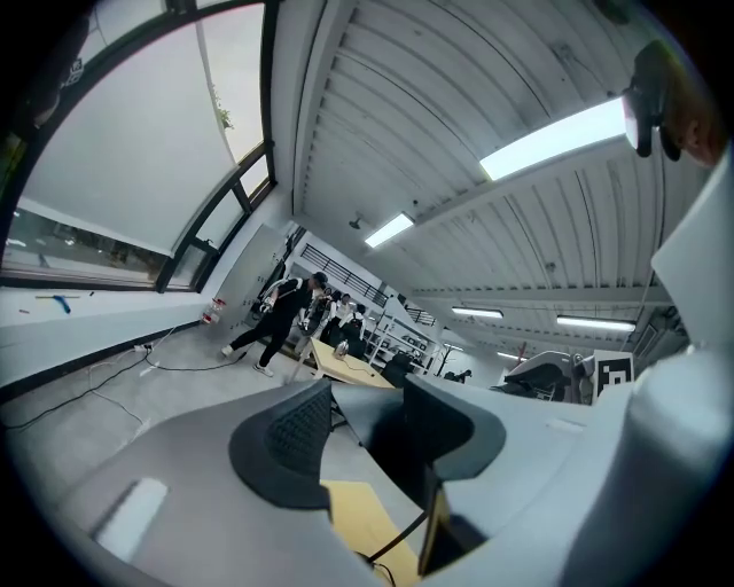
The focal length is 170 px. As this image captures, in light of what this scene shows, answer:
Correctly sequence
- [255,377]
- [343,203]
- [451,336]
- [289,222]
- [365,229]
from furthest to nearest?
[451,336] → [289,222] → [365,229] → [343,203] → [255,377]

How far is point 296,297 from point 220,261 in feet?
4.653

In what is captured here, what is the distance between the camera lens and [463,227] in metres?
1.984

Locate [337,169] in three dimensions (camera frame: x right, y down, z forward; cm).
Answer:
(-38.5, -172.6, 209.9)

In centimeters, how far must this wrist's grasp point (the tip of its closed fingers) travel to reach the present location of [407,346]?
458.5

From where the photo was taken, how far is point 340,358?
6.206ft

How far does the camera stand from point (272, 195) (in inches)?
98.17

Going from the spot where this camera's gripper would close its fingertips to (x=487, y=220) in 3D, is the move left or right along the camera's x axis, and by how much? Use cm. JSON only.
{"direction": "right", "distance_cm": 140.1}

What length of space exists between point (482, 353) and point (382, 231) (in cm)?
452.7

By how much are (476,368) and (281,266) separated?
5.844m

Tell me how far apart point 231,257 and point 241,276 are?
352 millimetres

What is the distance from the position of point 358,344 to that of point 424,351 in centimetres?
244.9

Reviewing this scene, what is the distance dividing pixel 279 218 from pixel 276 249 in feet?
3.039

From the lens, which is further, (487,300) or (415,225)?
(487,300)

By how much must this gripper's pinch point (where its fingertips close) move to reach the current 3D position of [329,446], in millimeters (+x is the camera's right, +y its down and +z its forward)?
(-353, 1427, 1225)

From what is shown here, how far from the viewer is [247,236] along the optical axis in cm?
233.8

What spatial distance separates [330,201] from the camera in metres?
2.900

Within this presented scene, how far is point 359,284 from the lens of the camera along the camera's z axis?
5.714 metres

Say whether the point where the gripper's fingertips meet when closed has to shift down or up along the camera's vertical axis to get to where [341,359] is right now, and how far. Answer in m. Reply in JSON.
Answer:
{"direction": "down", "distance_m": 0.697}

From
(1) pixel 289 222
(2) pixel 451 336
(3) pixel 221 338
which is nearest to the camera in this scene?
(3) pixel 221 338

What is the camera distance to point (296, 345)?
3.451m

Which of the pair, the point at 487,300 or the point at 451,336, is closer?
the point at 487,300

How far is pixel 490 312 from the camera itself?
111.55 inches

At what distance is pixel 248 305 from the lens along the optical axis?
107.03 inches

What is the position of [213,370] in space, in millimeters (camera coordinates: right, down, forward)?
(-1598, 822, 1397)

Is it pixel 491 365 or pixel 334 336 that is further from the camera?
pixel 491 365

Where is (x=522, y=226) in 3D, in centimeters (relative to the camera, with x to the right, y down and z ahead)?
(171.0, -73.0, 144.6)
